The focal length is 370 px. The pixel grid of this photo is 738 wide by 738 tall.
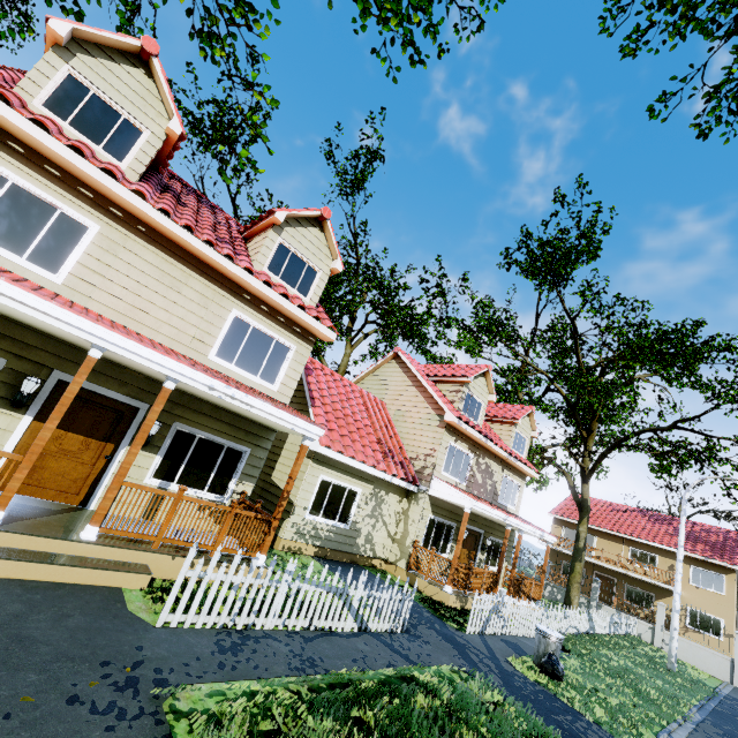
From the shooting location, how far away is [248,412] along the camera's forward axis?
25.6 ft

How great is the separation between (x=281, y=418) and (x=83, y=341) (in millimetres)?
3672

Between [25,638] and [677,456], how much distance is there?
3065 centimetres

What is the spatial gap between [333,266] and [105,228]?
18.2 feet

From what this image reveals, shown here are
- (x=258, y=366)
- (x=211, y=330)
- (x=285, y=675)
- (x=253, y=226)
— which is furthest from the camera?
(x=253, y=226)

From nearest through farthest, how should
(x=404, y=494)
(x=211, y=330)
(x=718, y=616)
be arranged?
1. (x=211, y=330)
2. (x=404, y=494)
3. (x=718, y=616)

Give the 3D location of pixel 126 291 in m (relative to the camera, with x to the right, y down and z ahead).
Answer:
(-5.06, -1.62, 7.69)

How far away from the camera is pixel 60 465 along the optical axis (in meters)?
7.04

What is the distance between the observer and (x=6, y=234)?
21.4 feet

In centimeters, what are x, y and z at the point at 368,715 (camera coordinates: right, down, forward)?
(-1, 442, 471)

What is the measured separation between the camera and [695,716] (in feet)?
35.5

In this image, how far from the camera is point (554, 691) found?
27.2 feet

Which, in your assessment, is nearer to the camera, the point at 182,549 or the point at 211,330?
the point at 182,549

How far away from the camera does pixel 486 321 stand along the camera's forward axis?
26.5m

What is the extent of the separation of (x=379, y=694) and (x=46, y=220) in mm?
9755

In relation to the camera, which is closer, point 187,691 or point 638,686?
point 187,691

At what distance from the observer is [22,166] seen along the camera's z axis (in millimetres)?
6625

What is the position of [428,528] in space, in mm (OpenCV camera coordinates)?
(2322, 6245, 14430)

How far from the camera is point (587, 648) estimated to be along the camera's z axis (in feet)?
45.5

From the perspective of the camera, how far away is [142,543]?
21.2 ft

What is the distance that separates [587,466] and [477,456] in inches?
515

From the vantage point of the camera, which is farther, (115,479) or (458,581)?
(458,581)

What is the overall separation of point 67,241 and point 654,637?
32158 mm
